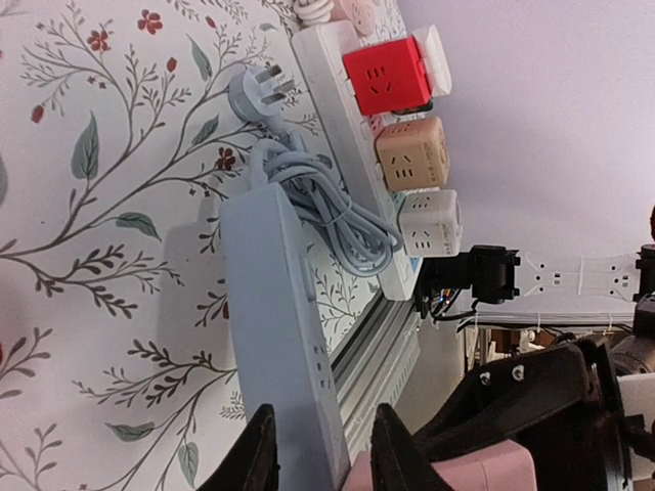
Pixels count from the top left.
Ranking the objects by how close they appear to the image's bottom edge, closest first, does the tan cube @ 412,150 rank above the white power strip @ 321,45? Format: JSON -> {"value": "yes"}
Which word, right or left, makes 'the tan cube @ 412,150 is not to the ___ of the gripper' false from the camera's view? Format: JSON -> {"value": "right"}
